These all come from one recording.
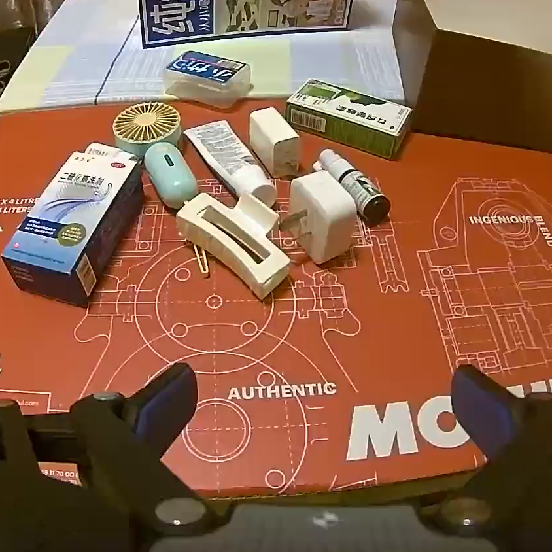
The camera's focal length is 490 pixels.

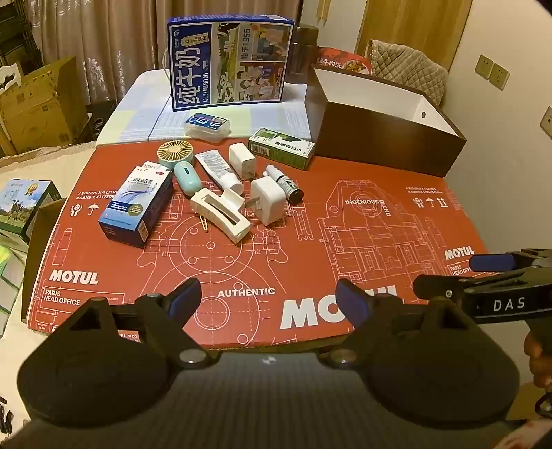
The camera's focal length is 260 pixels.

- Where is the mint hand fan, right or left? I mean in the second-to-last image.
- left
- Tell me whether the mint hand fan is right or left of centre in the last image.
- left
